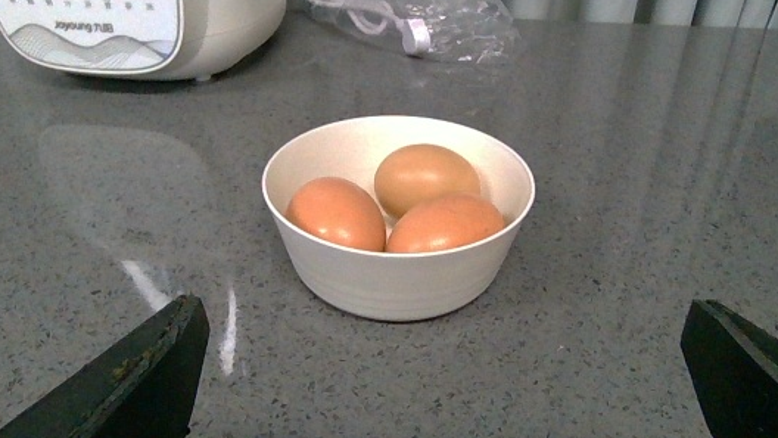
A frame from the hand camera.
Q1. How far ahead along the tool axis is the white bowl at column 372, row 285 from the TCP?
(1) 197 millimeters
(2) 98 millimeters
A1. 2

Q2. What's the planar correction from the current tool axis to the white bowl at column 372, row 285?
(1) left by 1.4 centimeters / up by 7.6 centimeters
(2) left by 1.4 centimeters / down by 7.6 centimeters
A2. 2

